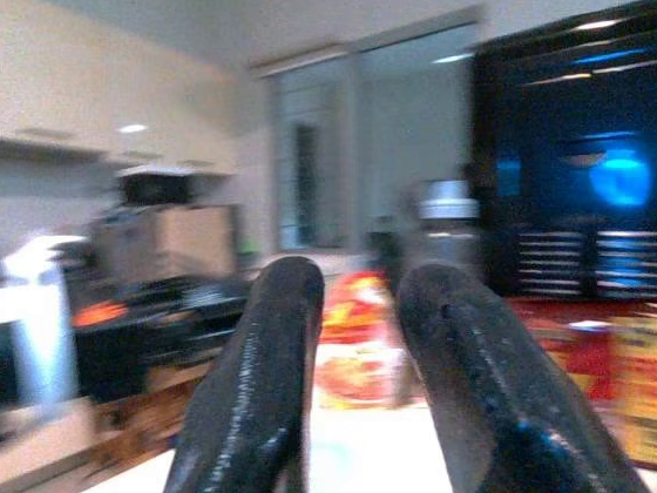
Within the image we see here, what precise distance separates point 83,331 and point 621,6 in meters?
0.653

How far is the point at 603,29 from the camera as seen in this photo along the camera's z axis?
553mm

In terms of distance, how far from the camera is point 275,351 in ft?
0.205

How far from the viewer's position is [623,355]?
37.3cm

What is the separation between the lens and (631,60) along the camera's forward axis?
1.773 feet

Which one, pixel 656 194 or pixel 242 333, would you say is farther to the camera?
pixel 656 194

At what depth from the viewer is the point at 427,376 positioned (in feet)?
0.269

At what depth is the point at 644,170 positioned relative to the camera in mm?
535

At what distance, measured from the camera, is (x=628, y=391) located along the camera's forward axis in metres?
0.369

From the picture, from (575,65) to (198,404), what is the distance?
0.648 meters

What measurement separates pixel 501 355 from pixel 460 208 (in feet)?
1.751

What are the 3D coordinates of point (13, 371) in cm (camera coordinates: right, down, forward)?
(-10.7, 4.2, 15.9)

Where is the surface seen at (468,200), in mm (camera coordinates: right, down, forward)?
(171, -57, 580)

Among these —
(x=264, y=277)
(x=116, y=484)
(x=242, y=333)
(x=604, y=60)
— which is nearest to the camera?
(x=242, y=333)

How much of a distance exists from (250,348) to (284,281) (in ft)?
0.073

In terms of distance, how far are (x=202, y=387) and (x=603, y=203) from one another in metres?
0.607

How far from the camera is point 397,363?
19.11 inches

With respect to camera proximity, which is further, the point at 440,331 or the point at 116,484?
the point at 116,484

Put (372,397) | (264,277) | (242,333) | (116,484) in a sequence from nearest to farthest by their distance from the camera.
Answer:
(242,333) → (264,277) → (116,484) → (372,397)

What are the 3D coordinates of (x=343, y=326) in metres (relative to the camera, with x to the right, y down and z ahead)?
(0.015, 0.085, 0.504)

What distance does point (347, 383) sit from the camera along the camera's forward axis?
488 mm

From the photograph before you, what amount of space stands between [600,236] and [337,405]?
14.40 inches
